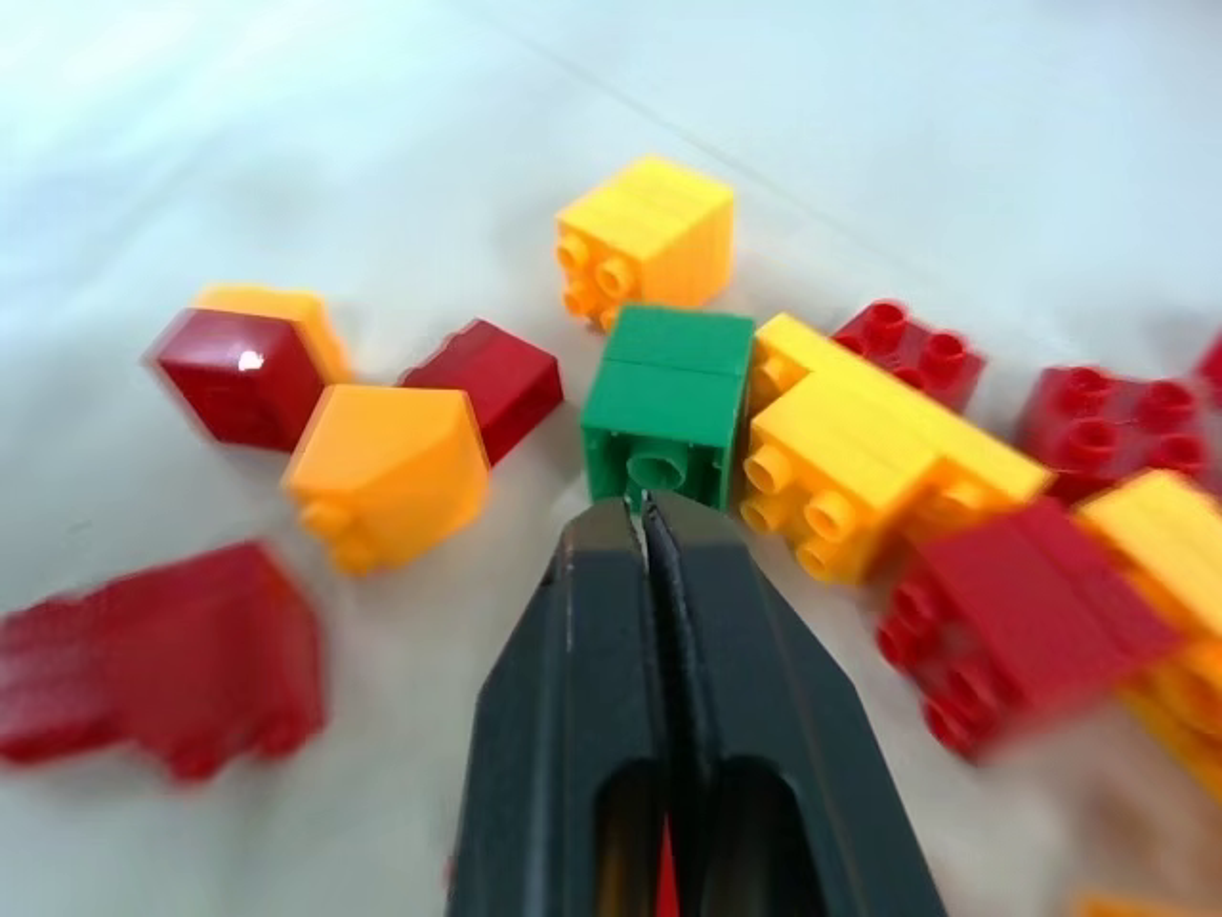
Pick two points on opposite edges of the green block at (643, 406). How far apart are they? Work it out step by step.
True span ≈ 3.0 cm
Opposite edges: (589, 397), (739, 422)
Apparent span = √((739 - 589)² + (422 - 397)²) = 152 px
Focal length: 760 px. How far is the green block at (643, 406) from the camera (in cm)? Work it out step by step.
Depth = focal length · true span / apparent span = 760 · 3.0 / 152 = 15.0 cm
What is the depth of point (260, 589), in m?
0.13
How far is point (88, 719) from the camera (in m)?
0.12
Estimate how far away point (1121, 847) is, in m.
0.12
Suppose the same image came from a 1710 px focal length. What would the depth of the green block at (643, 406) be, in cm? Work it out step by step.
Depth = focal length · true span / apparent span = 1710 · 3.0 / 152 = 33.8 cm
